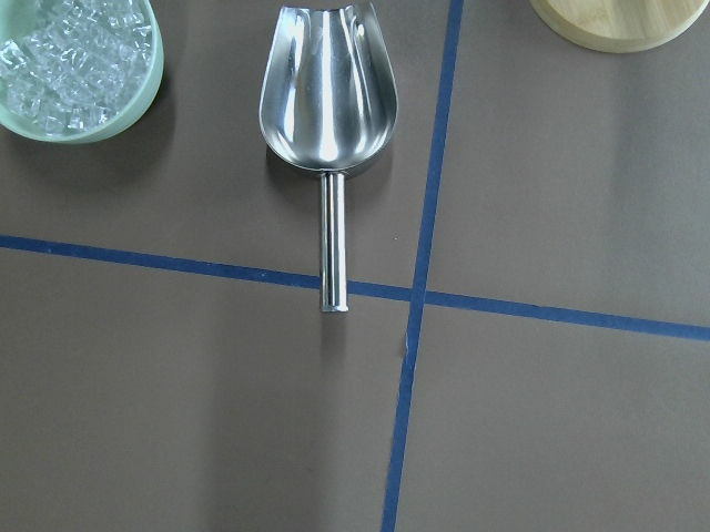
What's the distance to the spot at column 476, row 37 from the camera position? Around 39.6 centimeters.
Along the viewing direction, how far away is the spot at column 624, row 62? Close to 39.0 centimeters.
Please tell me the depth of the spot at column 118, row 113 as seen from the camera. About 34.5 centimeters from the camera.
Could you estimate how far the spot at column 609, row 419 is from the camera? Somewhere near 37.4 centimeters.
